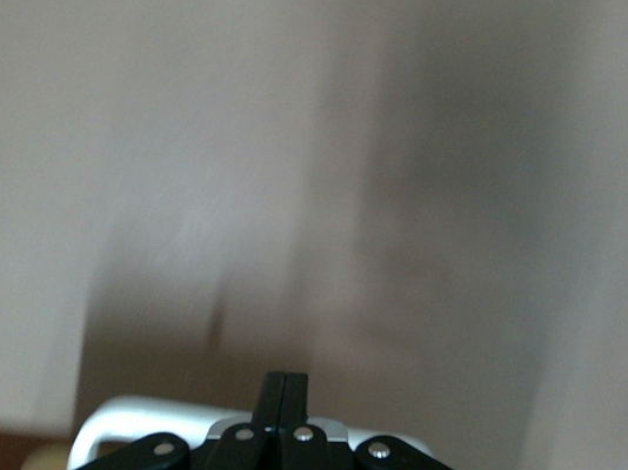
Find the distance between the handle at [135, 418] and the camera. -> It's 23.2 centimeters away.
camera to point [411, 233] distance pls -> That's 34.6 centimeters.
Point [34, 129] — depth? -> Maybe 31.9 centimeters.
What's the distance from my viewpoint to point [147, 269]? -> Somewhere near 33.7 centimeters.
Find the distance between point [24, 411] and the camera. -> Its depth is about 34.5 centimeters.
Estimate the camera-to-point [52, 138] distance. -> I'd say 32.0 centimeters.
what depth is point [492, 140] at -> 34.1 centimeters, roughly.
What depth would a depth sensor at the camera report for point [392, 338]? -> That's 35.7 centimeters.
